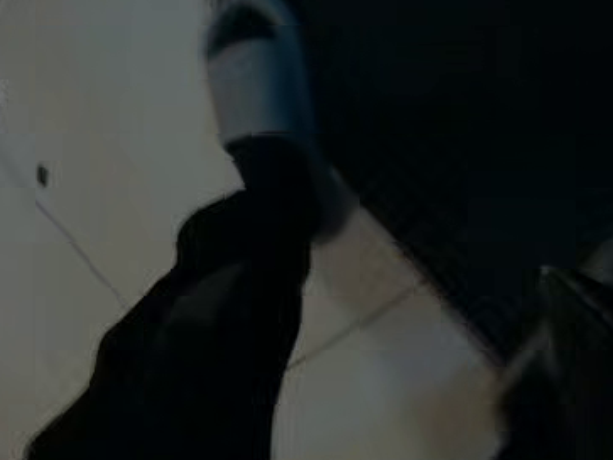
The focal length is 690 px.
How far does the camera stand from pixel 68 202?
0.778 m

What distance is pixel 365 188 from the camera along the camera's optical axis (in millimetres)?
526

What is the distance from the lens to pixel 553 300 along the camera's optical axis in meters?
0.102

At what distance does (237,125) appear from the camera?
518 millimetres

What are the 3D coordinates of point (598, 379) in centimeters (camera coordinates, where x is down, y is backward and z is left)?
(1.9, -8.5, -3.7)

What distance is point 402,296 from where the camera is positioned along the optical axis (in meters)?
0.620

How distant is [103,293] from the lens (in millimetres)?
802

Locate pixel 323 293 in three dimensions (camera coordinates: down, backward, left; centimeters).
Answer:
(6.1, -66.1, -1.7)

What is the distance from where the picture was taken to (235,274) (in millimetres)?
93

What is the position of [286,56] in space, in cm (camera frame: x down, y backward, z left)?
(-12.8, -50.5, 1.5)

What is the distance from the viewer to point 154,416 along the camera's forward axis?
0.234ft

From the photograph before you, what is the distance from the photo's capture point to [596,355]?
0.087 metres
